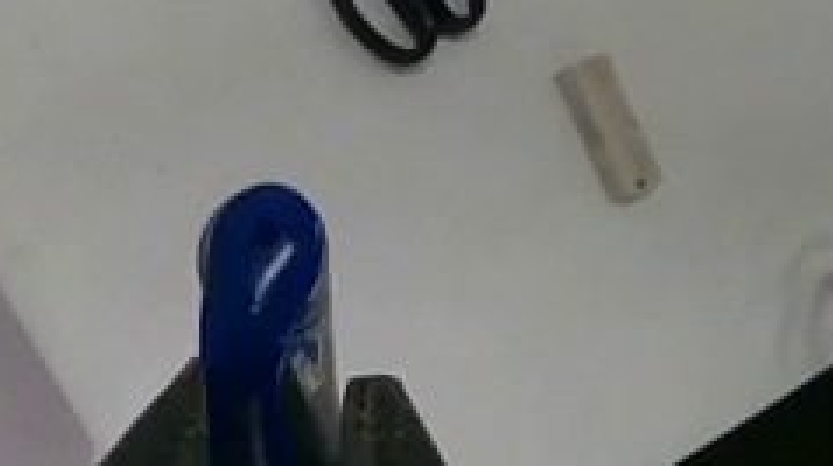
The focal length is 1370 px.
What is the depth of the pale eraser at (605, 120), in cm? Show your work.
Real size: about 5.6 cm
Opposite edges: (578, 60), (640, 197)
Size in pixels = sqrt((640 - 578)^2 + (197 - 60)^2) = 150 px
Distance from the camera = focal length * real size / size in pixels = 1370 * 5.6 / 150 = 51.1 cm
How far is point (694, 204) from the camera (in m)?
0.535
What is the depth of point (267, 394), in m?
0.118
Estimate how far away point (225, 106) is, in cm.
42.9
